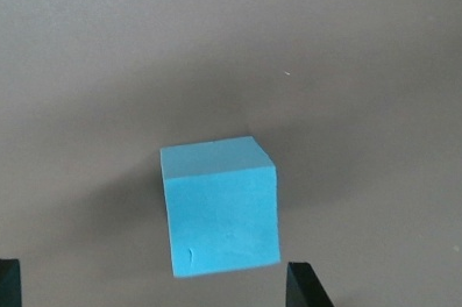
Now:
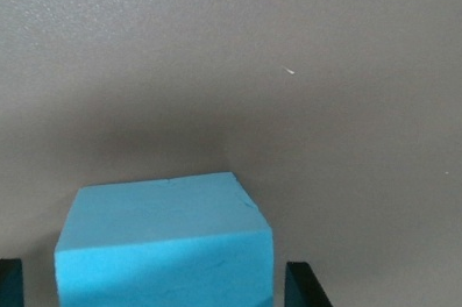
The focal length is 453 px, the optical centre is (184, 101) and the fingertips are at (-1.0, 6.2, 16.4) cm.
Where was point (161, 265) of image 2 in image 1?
[219, 187]
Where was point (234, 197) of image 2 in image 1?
[254, 150]
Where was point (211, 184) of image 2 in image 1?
[240, 143]
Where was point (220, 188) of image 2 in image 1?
[246, 145]
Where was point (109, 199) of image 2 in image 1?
[181, 154]
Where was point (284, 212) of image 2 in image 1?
[283, 159]
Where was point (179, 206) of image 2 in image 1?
[224, 156]
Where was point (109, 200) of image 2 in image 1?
[182, 155]
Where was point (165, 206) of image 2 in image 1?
[216, 156]
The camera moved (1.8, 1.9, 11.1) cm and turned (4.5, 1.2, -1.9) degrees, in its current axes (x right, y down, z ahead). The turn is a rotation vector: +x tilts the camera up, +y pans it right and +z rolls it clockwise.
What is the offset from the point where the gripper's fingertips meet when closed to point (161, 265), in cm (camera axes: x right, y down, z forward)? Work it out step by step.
In image 1: (219, 187)
Lens distortion: small
Corrected for the turn = (219, 187) rotated by (-4.5, -1.2, 1.9) degrees = (207, 225)
Parallax in x = 207 - 161 = 46 px
Pixels from centre = 207 - 184 = 23 px
Depth = (focal length × move right - pixels from centre × move ahead) / parallax = (453 × 1.8 - 23 × 11.1) / 46 = (815.4 - 255.3) / 46 = 560.1 / 46 = 12.2 cm
Right of the camera = (x - centre x) × depth / focal length = (161 - 184) × 12.2 / 453 = -0.6 cm
Down from the camera = (y - centre y) × depth / focal length = (265 - 101) × 12.2 / 453 = 4.4 cm
From the fingertips = (right, down, depth) - fingertips = (-0.6, 4.4, 12.2) - (-1.0, 6.2, 16.4) = (0.4, -1.8, -4.2) cm
Between the fingers? no
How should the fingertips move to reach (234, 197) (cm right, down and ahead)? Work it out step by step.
In image 1: (254, 150)
Lens distortion: small
Corrected for the turn = (254, 150) rotated by (-4.5, -1.2, 1.9) degrees = (243, 188)
Parallax in x = 243 - 234 = 9 px, too small to triangulate
Depth ≈ 15.8 cm
Right of the camera = (x - centre x) × depth / focal length = (234 - 184) × 15.8 / 453 = 1.7 cm
Down from the camera = (y - centre y) × depth / focal length = (197 - 101) × 15.8 / 453 = 3.3 cm
From the fingertips = (right, down, depth) - fingertips = (1.7, 3.3, 15.8) - (-1.0, 6.2, 16.4) = (2.7, -2.9, -0.6) cm
Between the fingers? no
